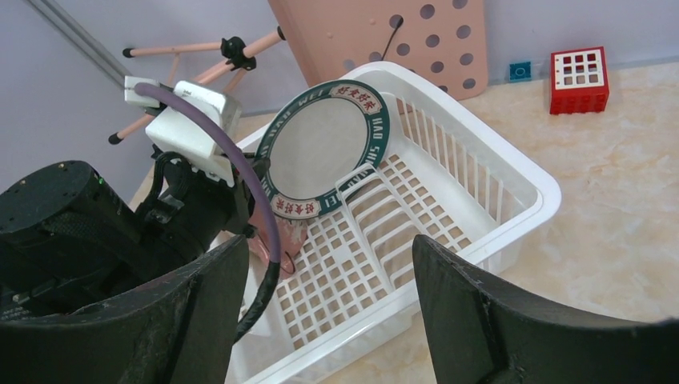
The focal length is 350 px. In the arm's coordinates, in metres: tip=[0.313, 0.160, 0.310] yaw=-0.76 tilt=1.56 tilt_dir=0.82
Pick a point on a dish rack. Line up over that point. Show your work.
Dish rack: at (456, 188)
Going straight down, the gripper lands at: (437, 379)
Offset right in the image ≈ 0.067 m
Offset up in the image ≈ 0.215 m
Image right, in the arm's axes = (cos(yaw), sin(yaw)) = (cos(-0.76), sin(-0.76)) = (0.725, -0.689)
Image up, in the arm's axes = (-sin(yaw), cos(yaw)) = (0.689, 0.725)
Move = offset right × image right + offset up × image up = 0.067 × (0.725, -0.689) + 0.215 × (0.689, 0.725) = (0.197, 0.110) m
Target = tip + move = (0.313, 0.160) + (0.197, 0.110) = (0.510, 0.270) m
Distance to move = √(0.197² + 0.110²) = 0.226 m
Lined up before the move (within 0.02 m)? 0.226 ≥ 0.02, so no
